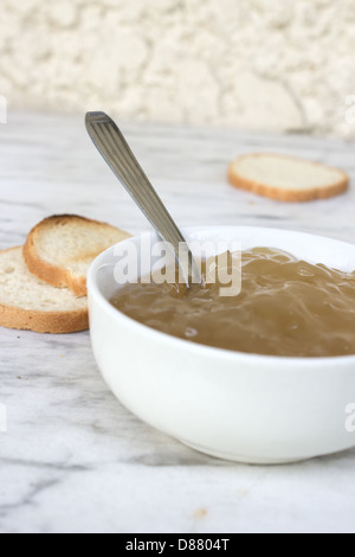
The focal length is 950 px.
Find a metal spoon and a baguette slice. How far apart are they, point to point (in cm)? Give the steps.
Metal spoon: pixel (140, 187), depth ≈ 41.7 cm
Baguette slice: pixel (286, 178), depth ≈ 66.5 cm
Difference across the image ≈ 9.8 cm
Depth difference = 66.5 - 41.7 = 24.8 cm
Distance = sqrt(difference across the image^2 + depth difference^2) = sqrt(9.8^2 + 24.8^2) = 26.7 cm
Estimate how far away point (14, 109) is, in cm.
86.7
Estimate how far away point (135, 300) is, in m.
0.38
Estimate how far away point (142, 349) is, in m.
0.35
